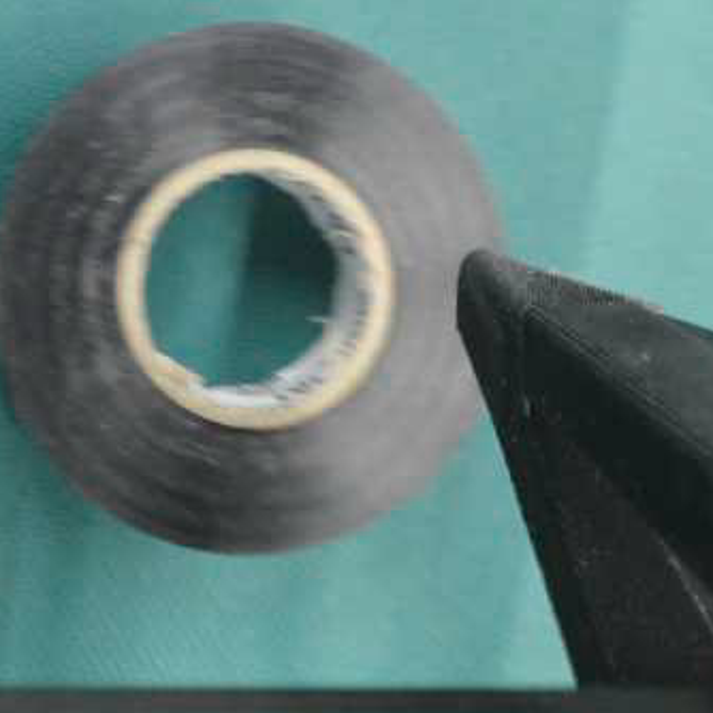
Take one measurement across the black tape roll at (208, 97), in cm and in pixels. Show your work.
Real size ≈ 7.1 cm
Opposite edges: (248, 24), (248, 549)
Apparent size = 549 − 24 = 525 px
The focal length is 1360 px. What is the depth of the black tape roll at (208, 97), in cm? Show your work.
Distance = focal length × real size / apparent size = 1360 × 7.1 / 525 = 18.4 cm
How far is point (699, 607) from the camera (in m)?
0.123
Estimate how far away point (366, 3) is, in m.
0.202
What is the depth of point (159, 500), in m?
0.181
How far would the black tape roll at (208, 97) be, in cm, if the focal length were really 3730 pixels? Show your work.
Distance = focal length × real size / apparent size = 3730 × 7.1 / 525 = 50.4 cm
